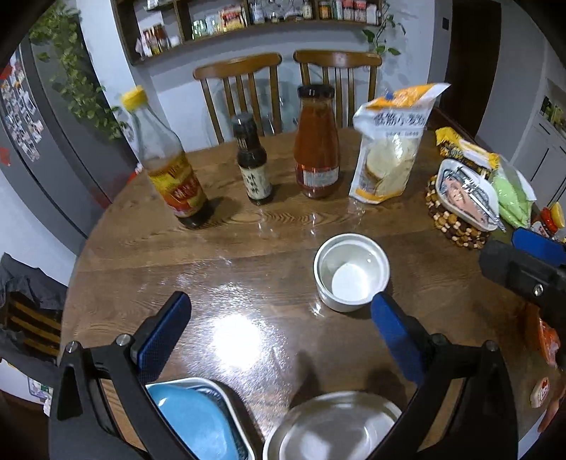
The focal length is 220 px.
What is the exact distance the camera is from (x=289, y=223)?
334mm

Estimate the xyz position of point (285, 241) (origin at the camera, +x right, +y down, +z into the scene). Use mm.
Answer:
(2, 14, 317)

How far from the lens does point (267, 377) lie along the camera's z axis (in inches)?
8.26

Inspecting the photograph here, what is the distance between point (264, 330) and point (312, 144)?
0.248m

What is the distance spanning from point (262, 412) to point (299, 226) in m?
0.263

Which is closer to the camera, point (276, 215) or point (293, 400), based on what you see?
point (293, 400)

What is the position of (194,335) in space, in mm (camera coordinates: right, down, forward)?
(-117, 137, 244)

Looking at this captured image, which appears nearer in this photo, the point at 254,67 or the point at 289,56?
the point at 254,67

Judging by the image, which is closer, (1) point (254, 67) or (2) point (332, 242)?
(2) point (332, 242)

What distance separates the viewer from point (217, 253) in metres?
0.315

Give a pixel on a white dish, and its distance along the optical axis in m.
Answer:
[234,410], 0.168 m

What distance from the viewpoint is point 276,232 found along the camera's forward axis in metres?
0.328

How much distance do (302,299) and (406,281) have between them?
0.482ft

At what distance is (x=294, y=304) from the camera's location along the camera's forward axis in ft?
0.857

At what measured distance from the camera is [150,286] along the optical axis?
29.1cm

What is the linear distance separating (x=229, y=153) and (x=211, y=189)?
0.384 feet

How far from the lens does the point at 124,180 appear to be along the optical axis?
105.0 centimetres

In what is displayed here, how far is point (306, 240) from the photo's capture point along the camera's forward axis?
1.031 ft
